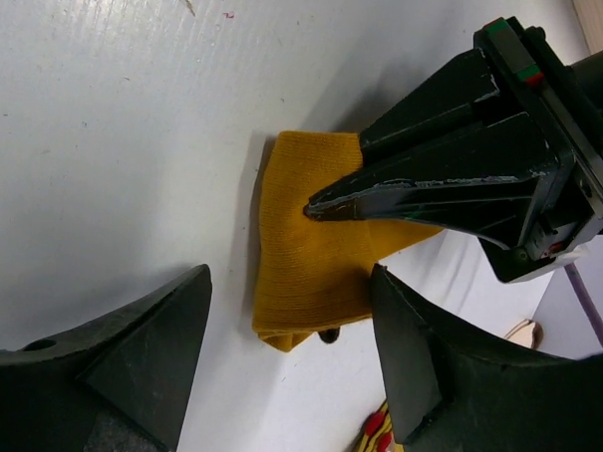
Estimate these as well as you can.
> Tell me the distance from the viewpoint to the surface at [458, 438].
I'd estimate 2.6 inches.
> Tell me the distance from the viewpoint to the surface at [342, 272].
I'd estimate 6.2 inches.
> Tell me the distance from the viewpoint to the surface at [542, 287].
I'd estimate 20.6 inches.
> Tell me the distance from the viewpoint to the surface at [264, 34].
I'd estimate 5.5 inches.
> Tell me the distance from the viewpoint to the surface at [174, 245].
I'd estimate 5.8 inches.
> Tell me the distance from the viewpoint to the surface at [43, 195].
I'd estimate 4.5 inches.
